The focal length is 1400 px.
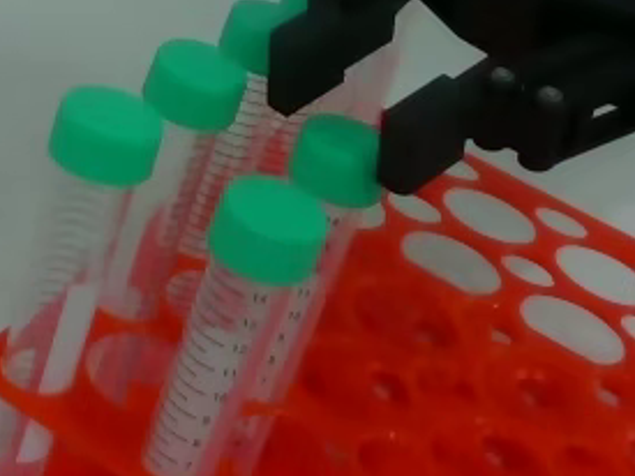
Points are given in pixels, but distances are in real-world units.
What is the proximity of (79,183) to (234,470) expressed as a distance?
0.070 m

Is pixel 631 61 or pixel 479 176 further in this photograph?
pixel 479 176

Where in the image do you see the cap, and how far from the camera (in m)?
[338, 158], 0.291 m

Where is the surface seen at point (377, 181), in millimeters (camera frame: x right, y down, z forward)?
(12, -12, 293)

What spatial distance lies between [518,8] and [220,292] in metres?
0.103

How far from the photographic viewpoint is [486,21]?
1.071ft

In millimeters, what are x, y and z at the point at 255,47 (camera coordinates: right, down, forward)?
(-14, -44, 327)

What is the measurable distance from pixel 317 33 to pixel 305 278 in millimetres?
80

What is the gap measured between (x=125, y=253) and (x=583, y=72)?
0.342 feet

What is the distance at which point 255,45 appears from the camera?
0.326 meters

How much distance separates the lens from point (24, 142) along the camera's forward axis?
469 millimetres

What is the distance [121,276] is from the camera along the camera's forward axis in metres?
0.311

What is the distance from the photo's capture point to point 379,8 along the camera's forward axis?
32.7 centimetres

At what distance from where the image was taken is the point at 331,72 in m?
0.328

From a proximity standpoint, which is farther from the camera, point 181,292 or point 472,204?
point 472,204

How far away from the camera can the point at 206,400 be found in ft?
0.908

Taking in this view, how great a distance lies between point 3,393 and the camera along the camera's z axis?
286 mm

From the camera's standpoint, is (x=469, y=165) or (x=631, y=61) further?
(x=469, y=165)
